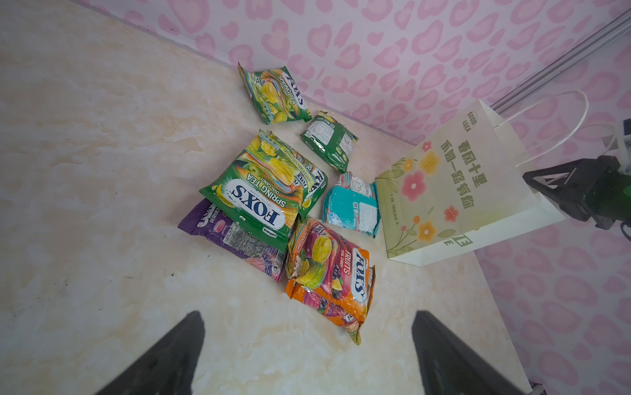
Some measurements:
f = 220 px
Query: For the purple packet to end up at the paper bag at (456, 198), does it shift right or left?
Result: Right.
Query: gripper goes 23 cm forward, fingertips short of the paper bag at (456, 198)? True or false?
Result: True.
